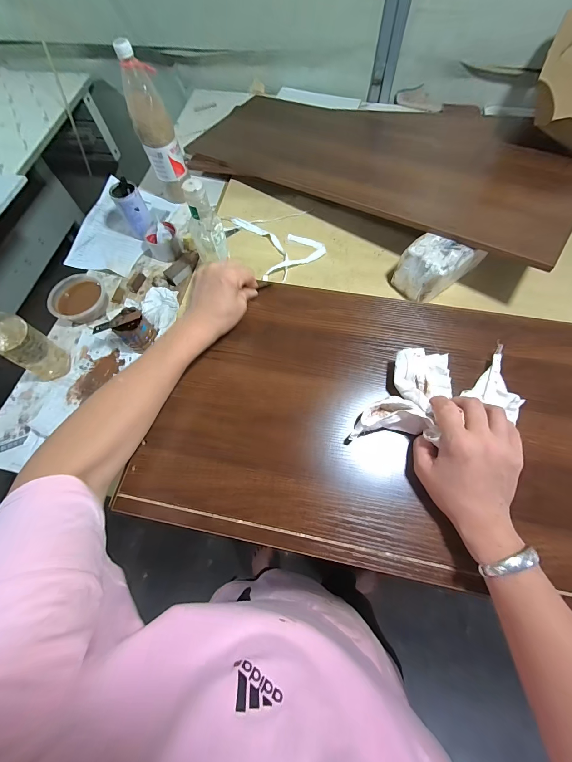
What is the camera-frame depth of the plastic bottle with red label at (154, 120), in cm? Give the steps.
Opposite edges: (123, 37), (178, 202)
True size across the line of sight ≈ 42.5 cm
Size in the image = √((178 - 123)² + (202 - 37)²) = 174 px
Focal length ≈ 290 px
Depth = focal length × true size / size in the image = 290 × 42.5 / 174 = 70.8 cm
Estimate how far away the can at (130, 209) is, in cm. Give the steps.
Opposite edges: (117, 183), (148, 231)
True size across the line of sight ≈ 14.8 cm
Size in the image = √((148 - 117)² + (231 - 183)²) = 57 px
Depth = focal length × true size / size in the image = 290 × 14.8 / 57 = 75.3 cm
